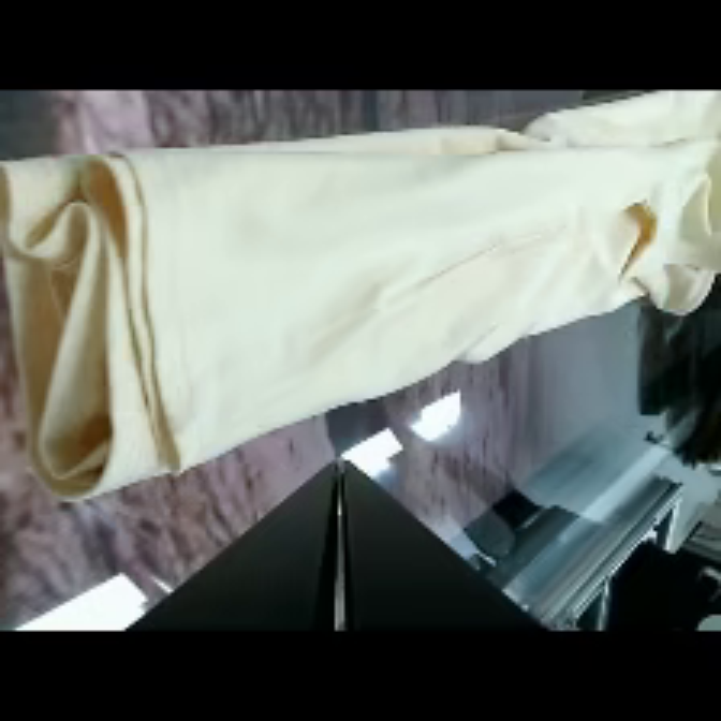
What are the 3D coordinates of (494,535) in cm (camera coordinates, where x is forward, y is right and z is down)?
(60.7, 12.4, 12.8)

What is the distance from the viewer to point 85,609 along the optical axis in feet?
1.026

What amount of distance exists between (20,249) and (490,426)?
36.2cm

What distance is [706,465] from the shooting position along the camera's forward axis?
1.043m

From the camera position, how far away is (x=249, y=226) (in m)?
0.314

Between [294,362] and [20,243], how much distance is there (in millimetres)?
135

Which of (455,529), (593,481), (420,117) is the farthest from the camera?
(593,481)

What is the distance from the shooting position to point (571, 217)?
20.11 inches

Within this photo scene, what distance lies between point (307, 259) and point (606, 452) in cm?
51.7

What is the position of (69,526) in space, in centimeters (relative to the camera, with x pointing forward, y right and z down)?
(29.5, -10.2, 5.9)

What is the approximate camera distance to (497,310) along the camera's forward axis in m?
0.477

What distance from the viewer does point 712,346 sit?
0.933m

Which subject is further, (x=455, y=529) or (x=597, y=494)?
(x=597, y=494)

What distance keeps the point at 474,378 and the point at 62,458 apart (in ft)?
0.949

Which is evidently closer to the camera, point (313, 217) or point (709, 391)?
point (313, 217)

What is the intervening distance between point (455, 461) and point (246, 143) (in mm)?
276

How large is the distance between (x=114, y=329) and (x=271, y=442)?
118 mm

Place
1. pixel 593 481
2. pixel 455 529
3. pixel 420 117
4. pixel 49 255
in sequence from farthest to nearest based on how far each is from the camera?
pixel 593 481 > pixel 455 529 > pixel 420 117 > pixel 49 255

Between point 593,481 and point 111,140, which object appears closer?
point 111,140

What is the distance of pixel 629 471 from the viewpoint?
82.5 cm

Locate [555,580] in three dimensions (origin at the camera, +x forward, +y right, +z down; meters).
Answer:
(0.751, 0.213, 0.203)

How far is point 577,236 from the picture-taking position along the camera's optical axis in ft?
1.740

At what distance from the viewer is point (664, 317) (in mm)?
763
